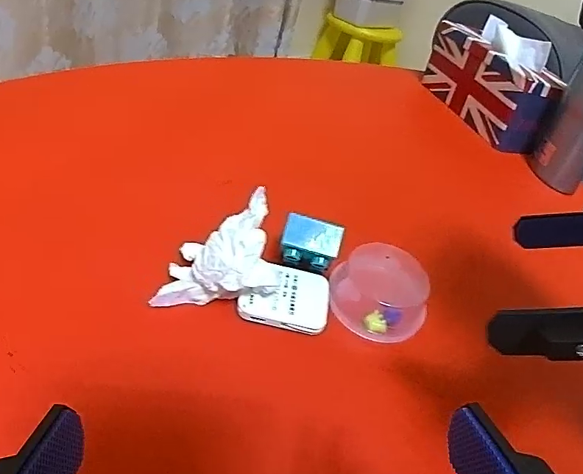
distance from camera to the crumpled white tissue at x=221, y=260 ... 8.5 in.
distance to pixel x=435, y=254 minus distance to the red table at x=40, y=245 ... 2.6 in.
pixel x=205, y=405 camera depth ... 7.6 in.
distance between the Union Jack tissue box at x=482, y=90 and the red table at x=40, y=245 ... 18.4 in.
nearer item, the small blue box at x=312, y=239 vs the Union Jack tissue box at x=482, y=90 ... The small blue box.
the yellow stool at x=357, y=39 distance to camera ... 59.1 in.
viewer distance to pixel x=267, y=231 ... 11.4 in.
